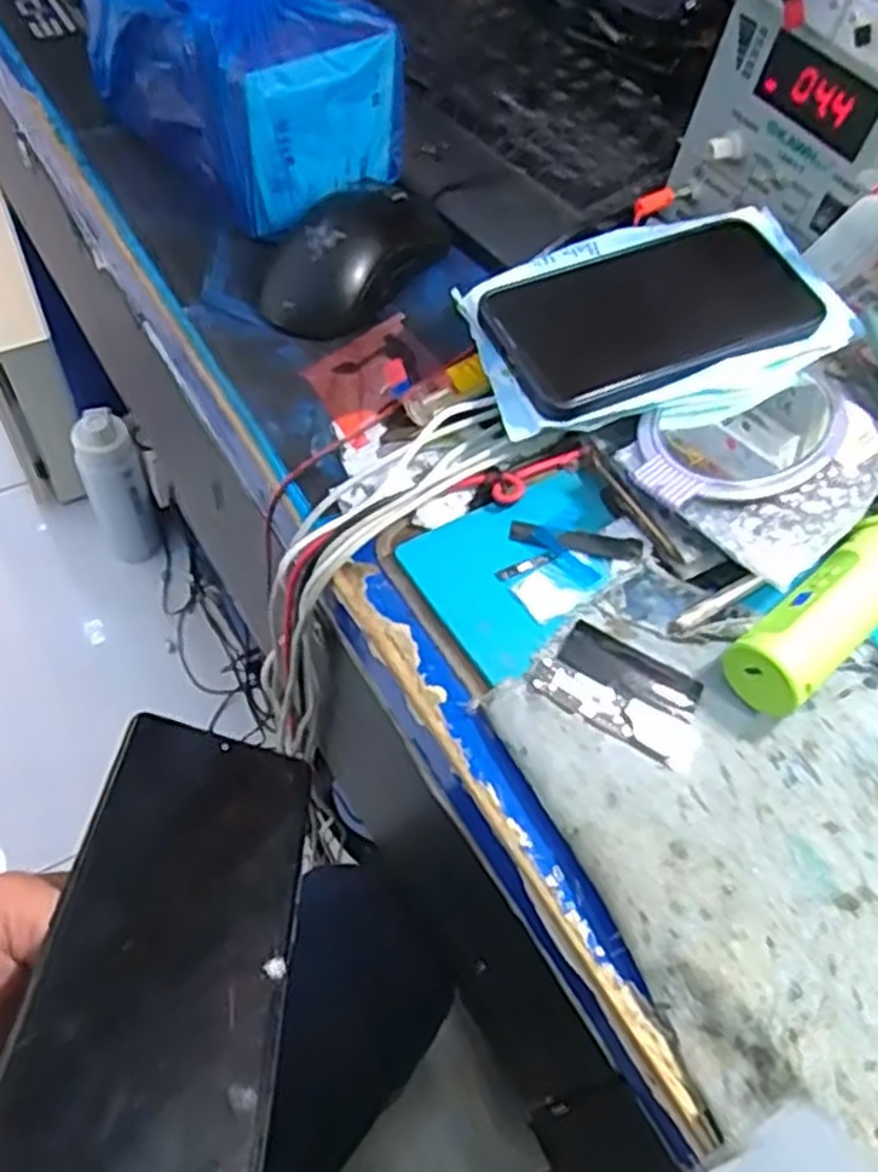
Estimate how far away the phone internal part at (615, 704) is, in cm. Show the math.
Opposite edges: (543, 655), (700, 742)
Real size ≈ 7.4 cm
Size in pixels = √((700 - 543)² + (742 - 655)²) = 179 px
Focal length ≈ 870 px
Depth = focal length × real size / size in pixels = 870 × 7.4 / 179 = 36.0 cm
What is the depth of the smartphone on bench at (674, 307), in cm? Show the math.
Opposite edges: (507, 364), (794, 267)
Real size ≈ 14.8 cm
Size in pixels = √((794 - 507)² + (364 - 267)²) = 303 px
Depth = focal length × real size / size in pixels = 870 × 14.8 / 303 = 42.5 cm
